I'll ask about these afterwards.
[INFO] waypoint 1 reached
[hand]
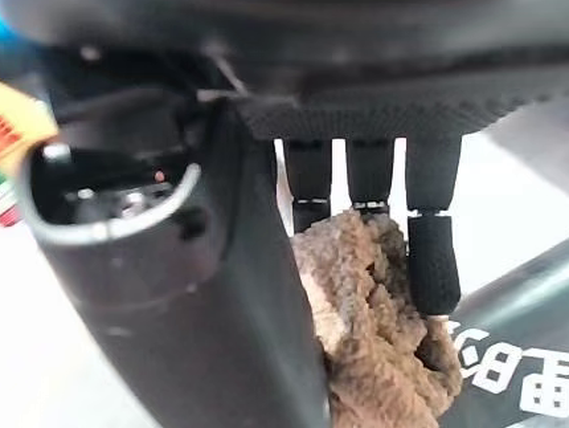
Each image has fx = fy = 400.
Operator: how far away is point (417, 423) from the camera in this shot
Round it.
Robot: ~10 cm
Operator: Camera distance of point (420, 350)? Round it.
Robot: ~12 cm
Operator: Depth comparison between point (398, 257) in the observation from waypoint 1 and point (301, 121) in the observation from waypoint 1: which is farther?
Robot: point (398, 257) in the observation from waypoint 1
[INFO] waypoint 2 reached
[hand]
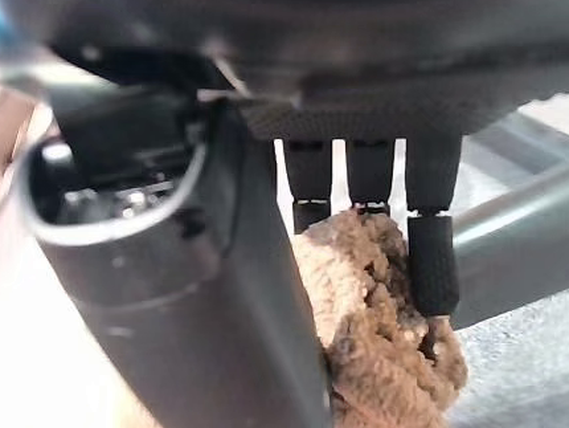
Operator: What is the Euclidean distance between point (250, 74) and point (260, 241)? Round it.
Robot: ~2 cm
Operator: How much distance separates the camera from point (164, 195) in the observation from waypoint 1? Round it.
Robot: ~6 cm
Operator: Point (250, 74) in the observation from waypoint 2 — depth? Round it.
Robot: ~6 cm
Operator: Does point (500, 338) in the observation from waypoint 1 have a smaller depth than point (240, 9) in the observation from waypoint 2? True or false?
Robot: false
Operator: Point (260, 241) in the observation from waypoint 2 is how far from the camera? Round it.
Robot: ~6 cm
